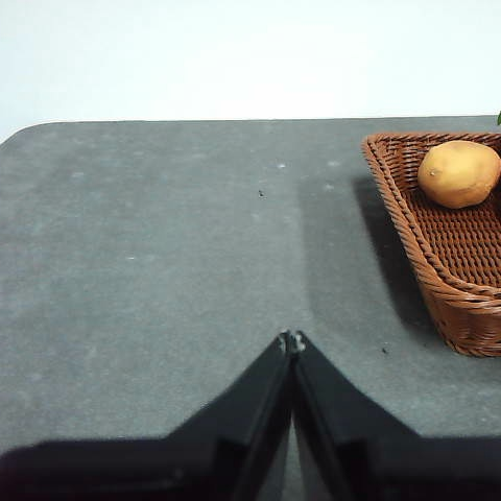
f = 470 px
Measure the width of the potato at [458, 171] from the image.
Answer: The estimated width of the potato at [458, 171] is 69 millimeters.
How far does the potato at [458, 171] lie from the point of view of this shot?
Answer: The camera sees the potato at [458, 171] at a depth of 412 millimeters.
